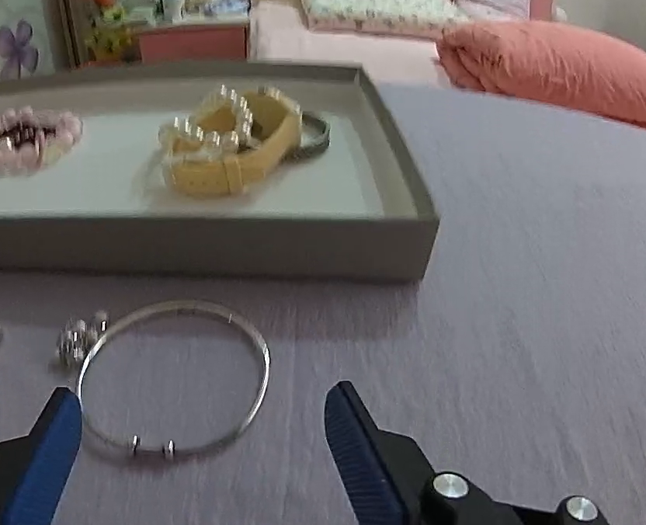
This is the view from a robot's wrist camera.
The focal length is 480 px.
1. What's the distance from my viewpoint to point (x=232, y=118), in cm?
27.3cm or so.
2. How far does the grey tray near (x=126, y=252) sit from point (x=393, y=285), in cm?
Around 11.8cm.
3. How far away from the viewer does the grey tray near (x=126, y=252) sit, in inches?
The grey tray near (x=126, y=252) sits about 7.5in away.
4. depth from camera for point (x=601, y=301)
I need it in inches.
It's 8.8in away.
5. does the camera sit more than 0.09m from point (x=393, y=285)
yes
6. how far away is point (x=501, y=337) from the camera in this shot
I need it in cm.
About 19.8cm.
